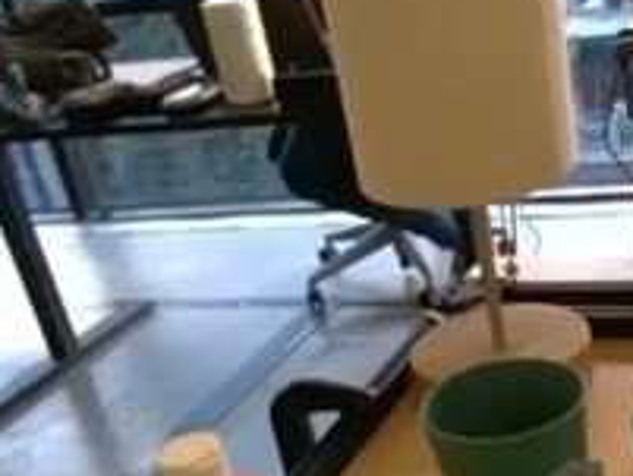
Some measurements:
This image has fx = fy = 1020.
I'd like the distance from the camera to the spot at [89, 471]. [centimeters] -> 264.0
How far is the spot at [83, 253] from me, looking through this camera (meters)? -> 4.283
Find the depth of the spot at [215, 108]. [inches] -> 92.8
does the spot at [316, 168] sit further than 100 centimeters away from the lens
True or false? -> true
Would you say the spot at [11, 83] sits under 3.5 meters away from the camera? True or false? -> true
